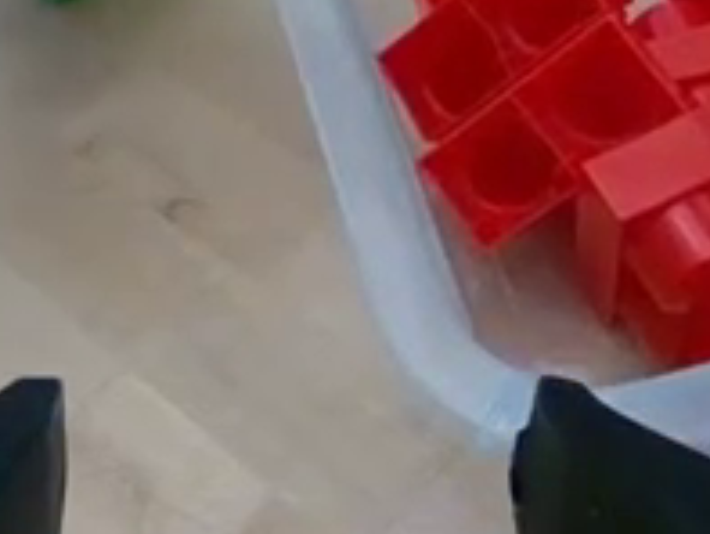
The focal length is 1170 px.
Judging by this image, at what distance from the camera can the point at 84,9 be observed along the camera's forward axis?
1.528ft

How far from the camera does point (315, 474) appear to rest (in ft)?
1.085

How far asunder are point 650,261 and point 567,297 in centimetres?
6.1

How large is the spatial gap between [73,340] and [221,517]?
8.3 cm

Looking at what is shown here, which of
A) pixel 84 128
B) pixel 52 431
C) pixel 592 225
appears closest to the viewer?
pixel 52 431

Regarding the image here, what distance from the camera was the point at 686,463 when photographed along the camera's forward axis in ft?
0.298

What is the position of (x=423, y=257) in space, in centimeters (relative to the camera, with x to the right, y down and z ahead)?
(1.0, -0.2, 18.2)

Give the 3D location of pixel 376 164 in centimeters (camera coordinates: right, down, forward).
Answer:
(0.3, -1.7, 19.3)

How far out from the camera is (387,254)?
0.181 meters

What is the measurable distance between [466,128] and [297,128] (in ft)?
0.353

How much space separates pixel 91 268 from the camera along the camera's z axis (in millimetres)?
388

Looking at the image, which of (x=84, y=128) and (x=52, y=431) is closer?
(x=52, y=431)

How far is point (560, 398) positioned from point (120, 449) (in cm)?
26.1

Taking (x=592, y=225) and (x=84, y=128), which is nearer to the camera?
(x=592, y=225)

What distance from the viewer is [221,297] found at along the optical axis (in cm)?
37.1

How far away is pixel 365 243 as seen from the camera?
18.4 centimetres

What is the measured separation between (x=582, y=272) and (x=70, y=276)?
16.8 cm

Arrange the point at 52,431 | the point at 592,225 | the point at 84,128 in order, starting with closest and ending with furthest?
the point at 52,431 < the point at 592,225 < the point at 84,128

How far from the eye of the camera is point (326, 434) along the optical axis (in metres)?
0.337

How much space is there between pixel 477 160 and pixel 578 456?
227 mm

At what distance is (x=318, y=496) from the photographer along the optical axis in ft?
1.073

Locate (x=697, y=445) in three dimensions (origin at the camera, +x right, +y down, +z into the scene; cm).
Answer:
(4.4, 2.3, 16.2)
